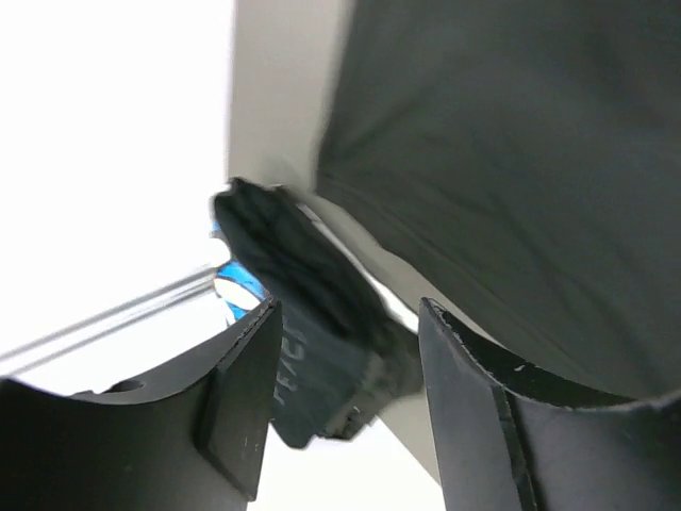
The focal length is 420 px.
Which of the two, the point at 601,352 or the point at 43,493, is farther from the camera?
the point at 601,352

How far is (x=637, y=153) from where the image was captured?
7.36 inches

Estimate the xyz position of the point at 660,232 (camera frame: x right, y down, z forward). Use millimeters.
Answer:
(146, -11, 191)

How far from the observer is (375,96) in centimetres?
28.5

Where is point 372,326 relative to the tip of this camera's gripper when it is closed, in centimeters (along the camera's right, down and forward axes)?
(2.0, 3.4, 16.9)

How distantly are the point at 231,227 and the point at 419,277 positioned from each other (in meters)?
0.156

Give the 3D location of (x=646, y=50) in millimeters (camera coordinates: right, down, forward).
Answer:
(125, -86, 172)

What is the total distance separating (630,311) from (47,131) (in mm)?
431

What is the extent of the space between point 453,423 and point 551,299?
6.79 inches

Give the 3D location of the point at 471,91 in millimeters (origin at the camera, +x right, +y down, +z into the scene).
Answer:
(71, -93, 233)

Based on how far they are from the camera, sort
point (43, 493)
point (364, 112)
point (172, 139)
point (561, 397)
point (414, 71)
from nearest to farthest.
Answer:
point (43, 493), point (561, 397), point (414, 71), point (364, 112), point (172, 139)

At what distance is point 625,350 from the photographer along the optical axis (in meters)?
0.222

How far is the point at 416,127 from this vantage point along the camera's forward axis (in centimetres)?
27.0

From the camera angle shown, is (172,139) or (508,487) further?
(172,139)

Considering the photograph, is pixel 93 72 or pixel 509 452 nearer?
pixel 509 452

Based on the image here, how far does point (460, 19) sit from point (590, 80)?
3.03 inches

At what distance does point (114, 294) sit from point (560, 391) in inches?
20.94

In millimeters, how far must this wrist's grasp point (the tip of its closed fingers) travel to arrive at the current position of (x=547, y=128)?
147

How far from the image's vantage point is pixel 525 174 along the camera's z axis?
0.748ft

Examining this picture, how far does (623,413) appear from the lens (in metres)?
0.042

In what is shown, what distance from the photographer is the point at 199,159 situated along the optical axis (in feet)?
1.501

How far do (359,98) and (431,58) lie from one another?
66 millimetres

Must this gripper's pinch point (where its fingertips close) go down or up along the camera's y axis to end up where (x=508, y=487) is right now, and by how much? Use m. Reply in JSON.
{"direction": "down", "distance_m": 0.019}

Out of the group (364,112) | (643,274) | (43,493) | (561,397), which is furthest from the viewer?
(364,112)

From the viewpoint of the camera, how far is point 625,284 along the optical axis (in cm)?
21.0

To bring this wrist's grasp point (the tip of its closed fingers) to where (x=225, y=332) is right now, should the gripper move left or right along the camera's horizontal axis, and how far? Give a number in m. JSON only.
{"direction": "left", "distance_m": 0.033}

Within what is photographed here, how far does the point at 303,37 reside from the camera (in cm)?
31.6
